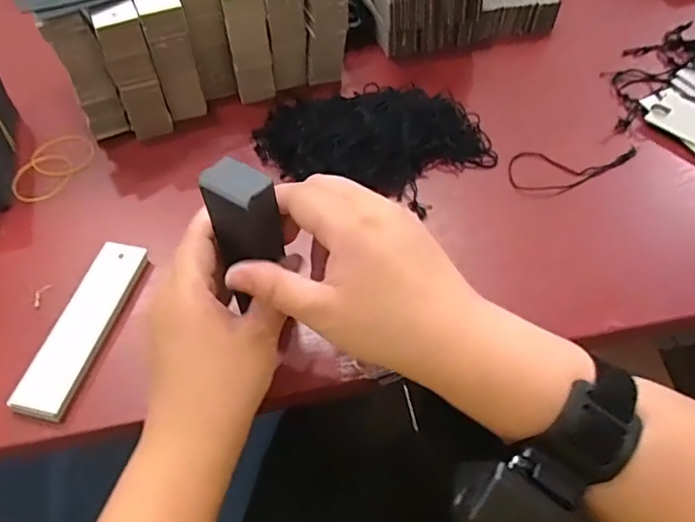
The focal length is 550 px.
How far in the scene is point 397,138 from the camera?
43.8 cm

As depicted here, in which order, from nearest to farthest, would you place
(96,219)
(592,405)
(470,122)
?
(592,405) < (96,219) < (470,122)

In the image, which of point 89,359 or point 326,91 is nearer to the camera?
point 89,359

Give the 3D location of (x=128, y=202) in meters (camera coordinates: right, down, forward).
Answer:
(-0.178, -0.047, 0.444)

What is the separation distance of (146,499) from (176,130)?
33.9cm

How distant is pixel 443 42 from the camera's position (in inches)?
22.26

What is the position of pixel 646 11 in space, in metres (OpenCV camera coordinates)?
(0.384, -0.321, 0.709)

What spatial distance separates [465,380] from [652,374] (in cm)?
81.0

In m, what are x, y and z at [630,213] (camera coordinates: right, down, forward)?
(0.277, -0.047, 0.543)

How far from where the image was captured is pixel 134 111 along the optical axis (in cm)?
46.7

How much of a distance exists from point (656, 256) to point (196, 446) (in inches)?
18.77

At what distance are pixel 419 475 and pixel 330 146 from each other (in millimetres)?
308

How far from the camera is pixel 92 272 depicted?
1.255ft

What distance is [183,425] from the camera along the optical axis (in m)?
0.270

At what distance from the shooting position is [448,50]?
1.881 feet

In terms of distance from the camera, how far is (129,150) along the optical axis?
482 mm

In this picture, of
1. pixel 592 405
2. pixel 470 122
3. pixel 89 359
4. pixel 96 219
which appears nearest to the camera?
pixel 592 405

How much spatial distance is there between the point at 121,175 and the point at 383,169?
22.3 cm

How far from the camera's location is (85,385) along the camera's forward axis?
1.125ft

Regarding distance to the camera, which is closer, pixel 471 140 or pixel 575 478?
pixel 575 478

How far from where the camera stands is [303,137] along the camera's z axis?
1.439ft

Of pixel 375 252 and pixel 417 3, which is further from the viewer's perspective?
pixel 417 3

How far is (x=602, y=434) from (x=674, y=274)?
0.365 meters
